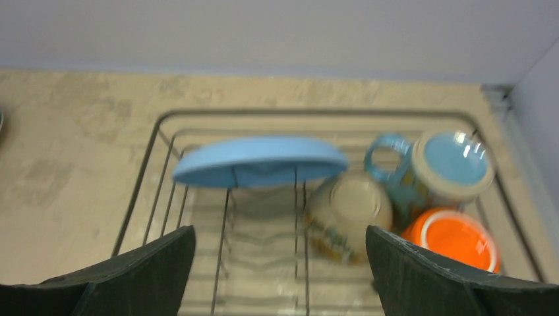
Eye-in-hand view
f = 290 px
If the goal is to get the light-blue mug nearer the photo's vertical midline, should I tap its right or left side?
Right.
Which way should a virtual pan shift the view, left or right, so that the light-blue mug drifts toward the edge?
Left.
